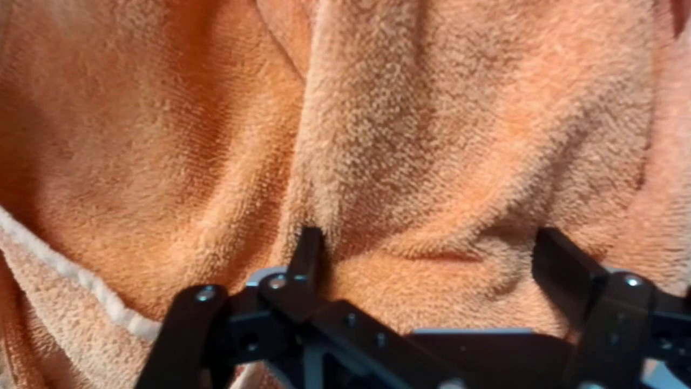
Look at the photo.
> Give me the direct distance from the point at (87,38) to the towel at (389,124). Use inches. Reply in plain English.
Straight-line distance, the point at (87,38) to the towel at (389,124): 4.7 in.
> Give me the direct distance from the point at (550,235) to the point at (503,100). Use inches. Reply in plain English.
Straight-line distance, the point at (550,235) to the point at (503,100): 2.1 in.
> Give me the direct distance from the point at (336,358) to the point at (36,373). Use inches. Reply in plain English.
Straight-line distance, the point at (336,358) to the point at (36,373): 6.2 in.
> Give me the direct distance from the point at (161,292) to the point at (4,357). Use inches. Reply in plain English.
Straight-line distance, the point at (161,292) to the point at (4,357): 3.0 in.
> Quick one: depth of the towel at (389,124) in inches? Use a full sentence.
From the lens, the towel at (389,124) is about 5.6 in away.
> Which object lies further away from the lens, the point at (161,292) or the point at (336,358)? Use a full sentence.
For the point at (161,292) versus the point at (336,358), the deeper object is the point at (161,292).
